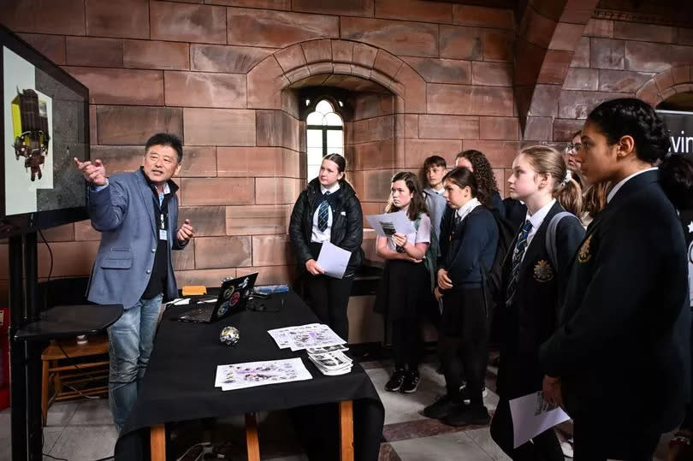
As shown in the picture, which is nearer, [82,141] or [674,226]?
[674,226]

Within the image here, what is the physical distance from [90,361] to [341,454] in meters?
2.48

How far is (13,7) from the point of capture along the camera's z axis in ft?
11.2

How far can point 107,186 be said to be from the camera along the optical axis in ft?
6.70

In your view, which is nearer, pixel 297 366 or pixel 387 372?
pixel 297 366

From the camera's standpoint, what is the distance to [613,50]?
4633mm

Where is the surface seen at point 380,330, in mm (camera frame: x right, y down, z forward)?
(286, 849, 4062)

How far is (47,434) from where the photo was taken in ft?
9.18

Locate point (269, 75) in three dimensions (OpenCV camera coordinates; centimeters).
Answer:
(-62, -126, 389)

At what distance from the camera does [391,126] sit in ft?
14.1

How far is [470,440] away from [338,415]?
3.97 ft

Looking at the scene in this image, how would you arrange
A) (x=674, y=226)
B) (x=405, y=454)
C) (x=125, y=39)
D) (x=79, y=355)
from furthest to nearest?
(x=125, y=39) > (x=79, y=355) > (x=405, y=454) > (x=674, y=226)

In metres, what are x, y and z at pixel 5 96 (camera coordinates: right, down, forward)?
(-1.05, -0.41, 1.47)

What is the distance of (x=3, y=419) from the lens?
2984 mm

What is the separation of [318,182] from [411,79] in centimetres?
139

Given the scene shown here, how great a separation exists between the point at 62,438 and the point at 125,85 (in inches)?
96.4

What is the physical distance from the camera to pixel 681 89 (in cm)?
482

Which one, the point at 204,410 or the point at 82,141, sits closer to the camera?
the point at 204,410

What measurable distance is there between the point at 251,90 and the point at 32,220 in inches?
96.6

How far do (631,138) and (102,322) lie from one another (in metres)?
1.74

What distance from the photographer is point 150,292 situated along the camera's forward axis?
2451mm

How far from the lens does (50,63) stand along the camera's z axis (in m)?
1.93

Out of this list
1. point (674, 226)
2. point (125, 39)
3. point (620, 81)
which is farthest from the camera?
point (620, 81)
